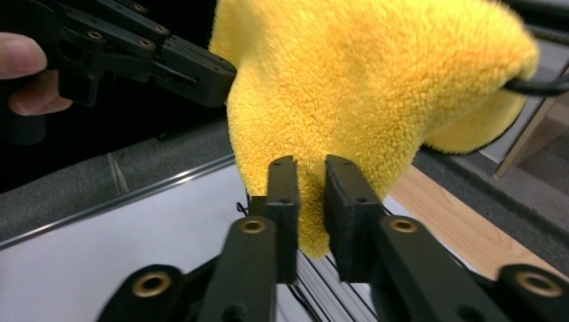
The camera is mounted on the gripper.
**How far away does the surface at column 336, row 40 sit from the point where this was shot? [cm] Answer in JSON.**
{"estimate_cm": 12.4}

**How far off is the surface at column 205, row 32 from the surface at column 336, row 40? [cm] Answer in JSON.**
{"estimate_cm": 116.8}

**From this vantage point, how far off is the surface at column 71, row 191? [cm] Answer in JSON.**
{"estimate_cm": 124.1}

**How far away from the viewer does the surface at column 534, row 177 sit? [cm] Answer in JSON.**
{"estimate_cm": 128.6}

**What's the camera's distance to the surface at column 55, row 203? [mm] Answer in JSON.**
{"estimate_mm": 1193}

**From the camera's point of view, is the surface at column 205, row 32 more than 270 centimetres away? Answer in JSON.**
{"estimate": false}

